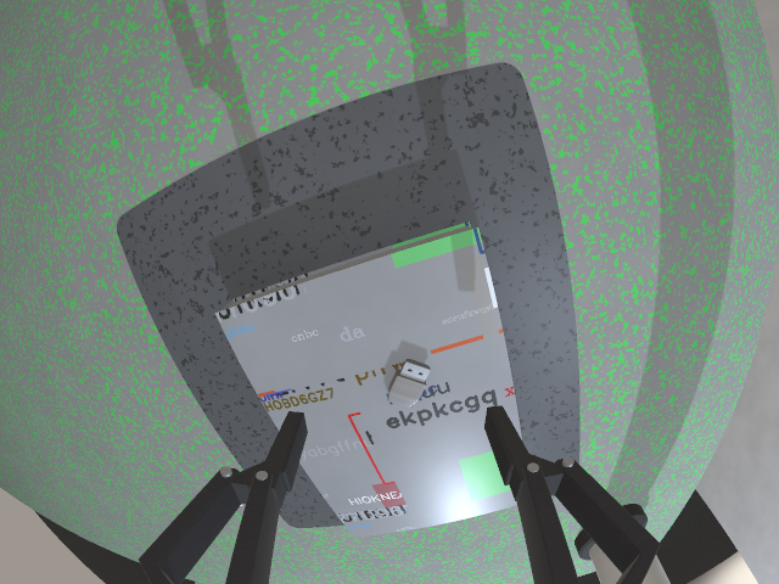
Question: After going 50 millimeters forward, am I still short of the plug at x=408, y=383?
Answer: no

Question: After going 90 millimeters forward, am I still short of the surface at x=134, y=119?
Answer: no

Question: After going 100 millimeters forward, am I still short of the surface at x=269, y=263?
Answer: no

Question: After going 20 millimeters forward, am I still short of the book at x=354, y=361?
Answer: yes

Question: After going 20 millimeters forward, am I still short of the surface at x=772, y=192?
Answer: yes

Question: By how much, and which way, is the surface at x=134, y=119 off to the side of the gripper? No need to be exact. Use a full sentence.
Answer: Seen from the wrist camera, the surface at x=134, y=119 is offset from the fingertips by 7 inches left.

